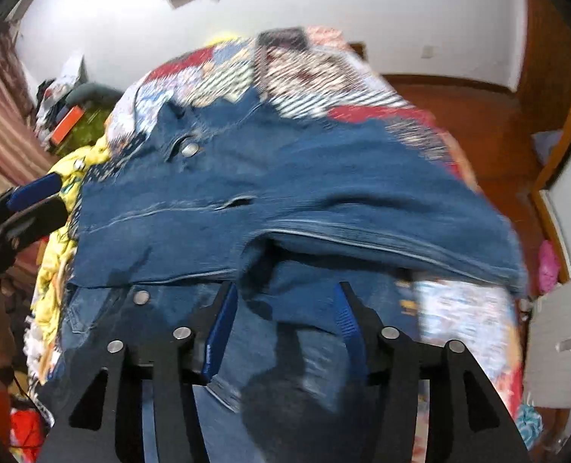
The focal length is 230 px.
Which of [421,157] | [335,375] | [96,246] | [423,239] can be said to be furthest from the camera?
[96,246]

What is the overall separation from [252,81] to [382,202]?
1.328 ft

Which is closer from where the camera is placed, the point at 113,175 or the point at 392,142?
the point at 392,142

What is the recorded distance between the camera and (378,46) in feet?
3.302

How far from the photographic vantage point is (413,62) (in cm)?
104.9

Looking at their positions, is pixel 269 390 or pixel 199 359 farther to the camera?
pixel 269 390

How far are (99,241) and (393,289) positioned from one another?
0.380m

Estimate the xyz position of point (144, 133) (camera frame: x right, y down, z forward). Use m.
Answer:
(-0.359, -0.250, 0.481)

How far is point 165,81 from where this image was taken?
0.517 meters

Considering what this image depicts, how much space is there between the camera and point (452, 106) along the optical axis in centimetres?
98.5

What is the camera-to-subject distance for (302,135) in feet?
0.845

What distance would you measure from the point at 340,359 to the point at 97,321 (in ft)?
0.829

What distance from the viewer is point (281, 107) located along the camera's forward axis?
1.197 ft

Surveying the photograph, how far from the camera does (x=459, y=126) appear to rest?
90.1 centimetres

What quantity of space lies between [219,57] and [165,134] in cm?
41.0

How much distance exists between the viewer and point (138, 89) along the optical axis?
0.519 m

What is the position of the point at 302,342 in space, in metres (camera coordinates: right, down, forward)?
(0.012, 0.075, 0.146)

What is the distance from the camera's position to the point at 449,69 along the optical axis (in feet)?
3.302

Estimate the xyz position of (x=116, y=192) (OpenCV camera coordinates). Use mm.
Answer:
(-291, -67, 321)

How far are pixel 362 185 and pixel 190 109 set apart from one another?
0.955 feet

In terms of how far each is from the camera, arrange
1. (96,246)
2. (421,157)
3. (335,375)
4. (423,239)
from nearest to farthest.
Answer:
(335,375)
(423,239)
(421,157)
(96,246)

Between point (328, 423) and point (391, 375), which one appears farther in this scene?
point (328, 423)

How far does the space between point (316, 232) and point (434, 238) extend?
9.5 centimetres
